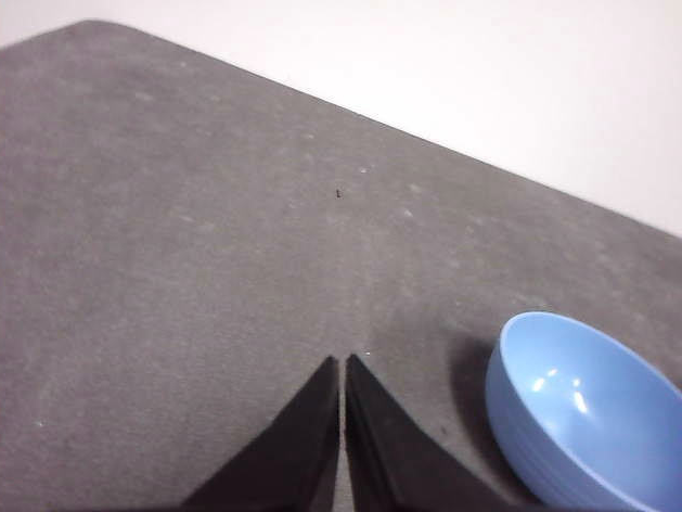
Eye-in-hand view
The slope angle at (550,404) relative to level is 21°.
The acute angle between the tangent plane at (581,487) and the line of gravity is 13°.
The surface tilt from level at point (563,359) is 66°.
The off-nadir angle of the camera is 58°.
